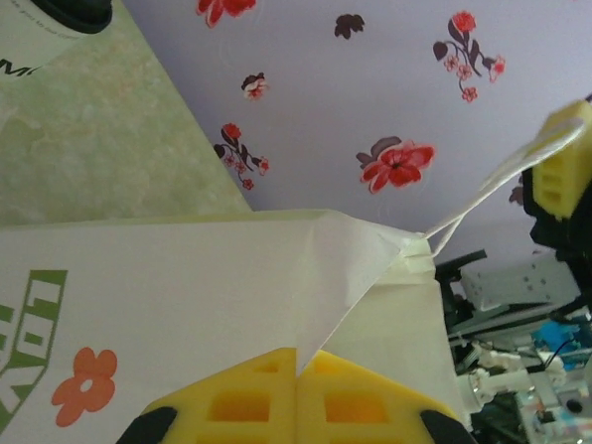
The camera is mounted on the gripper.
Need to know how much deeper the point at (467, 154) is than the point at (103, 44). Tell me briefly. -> Approximately 10.6 cm.
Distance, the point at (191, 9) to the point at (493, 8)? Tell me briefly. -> ~42.3 cm
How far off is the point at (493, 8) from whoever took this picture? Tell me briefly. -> Somewhere near 50.5 cm.
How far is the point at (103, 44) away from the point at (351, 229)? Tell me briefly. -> It comes to 50.1 cm.
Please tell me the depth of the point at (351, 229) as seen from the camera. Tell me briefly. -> That's 11.9 cm.
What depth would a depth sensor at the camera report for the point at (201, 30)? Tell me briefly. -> I'd say 59.1 cm.
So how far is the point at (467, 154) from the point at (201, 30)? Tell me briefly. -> Roughly 44.7 cm in a straight line.
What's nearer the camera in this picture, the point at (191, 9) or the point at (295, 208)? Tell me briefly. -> Should be the point at (191, 9).
